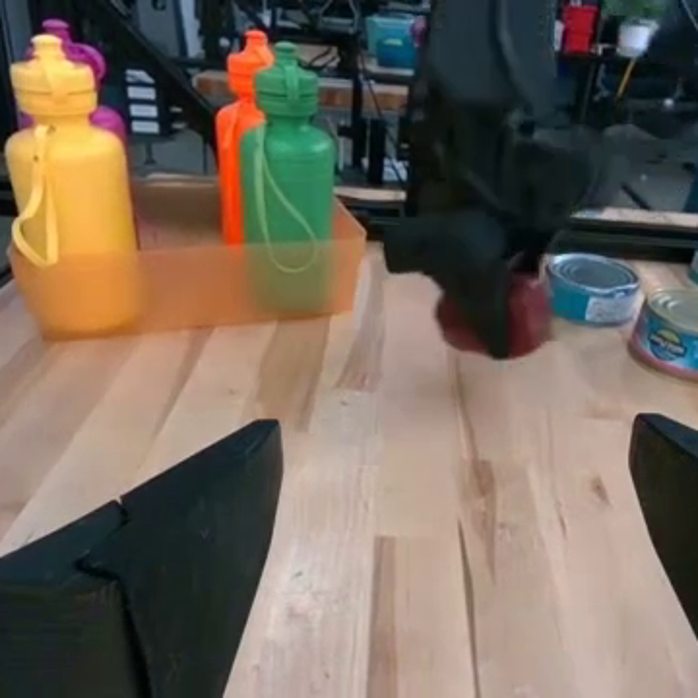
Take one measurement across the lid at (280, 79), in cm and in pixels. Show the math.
Actual span ≈ 4.4 cm
Endpoints: (254, 79), (317, 79)
Apparent span = 317 − 254 = 63 px
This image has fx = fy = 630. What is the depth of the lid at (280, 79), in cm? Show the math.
Depth = focal length × actual span / apparent span = 630 × 4.4 / 63 = 44.0 cm
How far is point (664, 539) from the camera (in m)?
0.096
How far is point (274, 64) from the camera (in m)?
0.458
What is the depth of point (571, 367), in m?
0.479
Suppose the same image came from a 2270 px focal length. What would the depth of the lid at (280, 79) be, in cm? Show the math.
Depth = focal length × actual span / apparent span = 2270 × 4.4 / 63 = 158.5 cm
